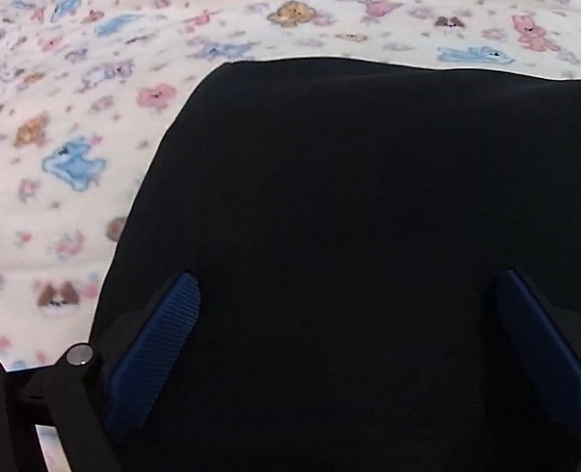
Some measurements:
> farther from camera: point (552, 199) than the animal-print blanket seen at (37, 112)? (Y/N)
N
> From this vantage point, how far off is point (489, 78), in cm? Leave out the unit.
13.1
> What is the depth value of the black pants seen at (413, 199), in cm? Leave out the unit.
11.0
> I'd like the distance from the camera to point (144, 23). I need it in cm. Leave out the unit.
28.4
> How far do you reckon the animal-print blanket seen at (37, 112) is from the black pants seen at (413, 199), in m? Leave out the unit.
0.260
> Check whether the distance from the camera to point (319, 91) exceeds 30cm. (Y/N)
N
